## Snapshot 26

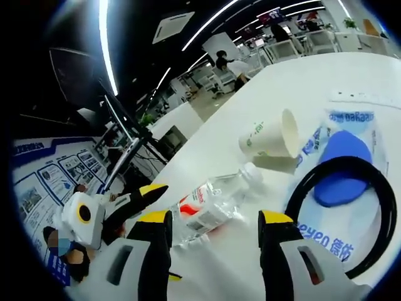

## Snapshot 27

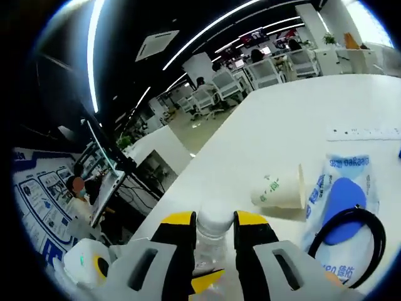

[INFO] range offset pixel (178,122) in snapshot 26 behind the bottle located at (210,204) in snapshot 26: 5.6 feet
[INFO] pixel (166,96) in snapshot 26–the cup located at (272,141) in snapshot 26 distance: 17.9 feet
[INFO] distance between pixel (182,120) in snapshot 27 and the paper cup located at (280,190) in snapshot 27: 16.7 feet
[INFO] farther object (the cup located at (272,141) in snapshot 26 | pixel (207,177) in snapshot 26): Pixel (207,177) in snapshot 26
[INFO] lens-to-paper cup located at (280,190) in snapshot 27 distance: 0.5 feet
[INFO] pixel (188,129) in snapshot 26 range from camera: 6.4 feet
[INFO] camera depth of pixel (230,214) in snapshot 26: 0.5 feet
